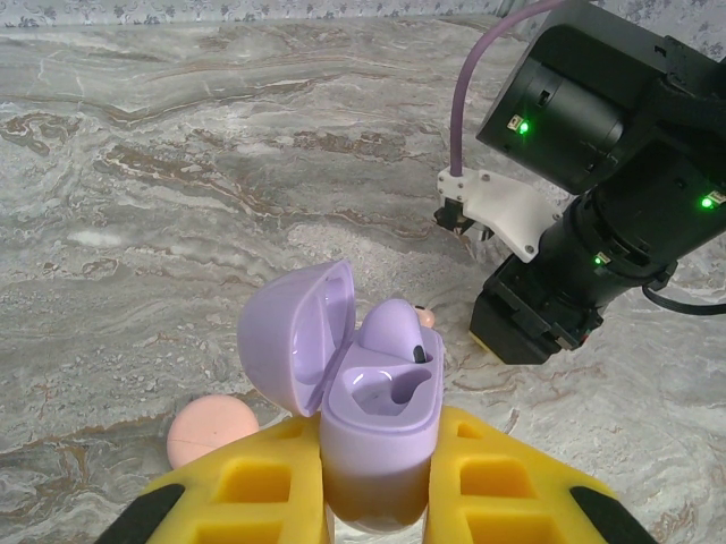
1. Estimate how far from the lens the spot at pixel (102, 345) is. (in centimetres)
Depth: 27.3 centimetres.
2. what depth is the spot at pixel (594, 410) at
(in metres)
I'd say 0.345 metres.
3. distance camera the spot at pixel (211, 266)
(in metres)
Depth: 0.324 metres.
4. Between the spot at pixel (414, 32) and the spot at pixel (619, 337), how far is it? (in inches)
About 19.0 inches.
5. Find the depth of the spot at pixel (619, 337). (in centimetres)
Estimated at 39.7 centimetres.
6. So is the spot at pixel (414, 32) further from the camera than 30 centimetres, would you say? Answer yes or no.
Yes.
